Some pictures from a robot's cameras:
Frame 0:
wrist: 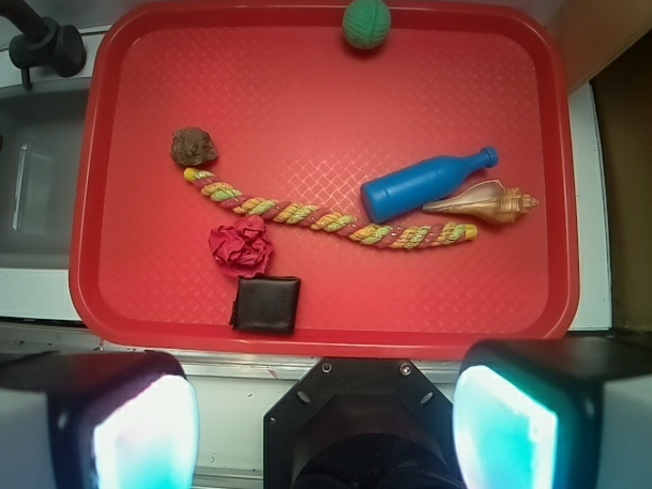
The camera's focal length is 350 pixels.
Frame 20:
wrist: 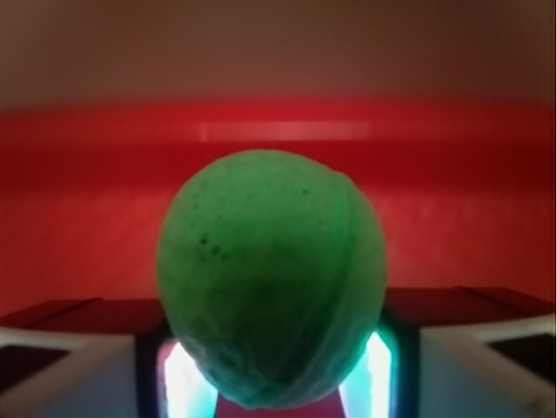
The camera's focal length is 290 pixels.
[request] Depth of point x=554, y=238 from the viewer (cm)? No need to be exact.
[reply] 8 centimetres
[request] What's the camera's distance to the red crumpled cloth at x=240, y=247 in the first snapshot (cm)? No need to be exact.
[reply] 28 centimetres
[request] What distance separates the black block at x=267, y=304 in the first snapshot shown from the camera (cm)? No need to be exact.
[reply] 26 centimetres
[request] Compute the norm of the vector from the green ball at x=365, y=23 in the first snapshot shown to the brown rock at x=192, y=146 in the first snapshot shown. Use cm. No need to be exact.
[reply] 18 centimetres
